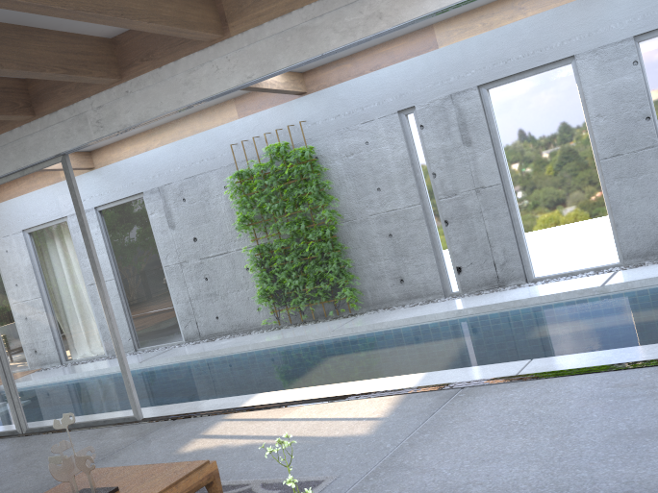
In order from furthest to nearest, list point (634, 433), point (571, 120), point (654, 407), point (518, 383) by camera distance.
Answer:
point (571, 120) → point (518, 383) → point (654, 407) → point (634, 433)

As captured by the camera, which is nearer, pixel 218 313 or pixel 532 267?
pixel 532 267

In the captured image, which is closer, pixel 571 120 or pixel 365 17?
pixel 365 17

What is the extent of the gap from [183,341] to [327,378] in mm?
5551

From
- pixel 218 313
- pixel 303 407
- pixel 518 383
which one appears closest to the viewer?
pixel 518 383

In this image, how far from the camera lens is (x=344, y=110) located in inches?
446

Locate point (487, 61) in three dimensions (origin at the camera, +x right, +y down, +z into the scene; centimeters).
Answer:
(188, -220, 1028)

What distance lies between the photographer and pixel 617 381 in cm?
568

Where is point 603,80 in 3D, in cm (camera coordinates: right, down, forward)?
(306, -186, 968)

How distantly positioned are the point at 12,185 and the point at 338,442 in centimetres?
476

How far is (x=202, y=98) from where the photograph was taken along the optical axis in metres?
7.16

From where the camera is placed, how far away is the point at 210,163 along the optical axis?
12547mm

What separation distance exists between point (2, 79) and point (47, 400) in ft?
11.2

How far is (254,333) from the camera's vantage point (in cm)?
1243

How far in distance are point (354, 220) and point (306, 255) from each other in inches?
32.5

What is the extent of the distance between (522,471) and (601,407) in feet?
3.16

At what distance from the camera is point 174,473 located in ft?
16.1

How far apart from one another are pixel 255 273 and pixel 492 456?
7778 mm

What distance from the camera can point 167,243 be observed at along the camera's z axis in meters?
13.2

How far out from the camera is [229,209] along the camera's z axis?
12.5 meters

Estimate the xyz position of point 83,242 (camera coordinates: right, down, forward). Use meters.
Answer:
(-2.43, -0.04, 8.35)

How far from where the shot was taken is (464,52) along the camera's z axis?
34.1 ft

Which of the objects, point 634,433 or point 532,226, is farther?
point 532,226
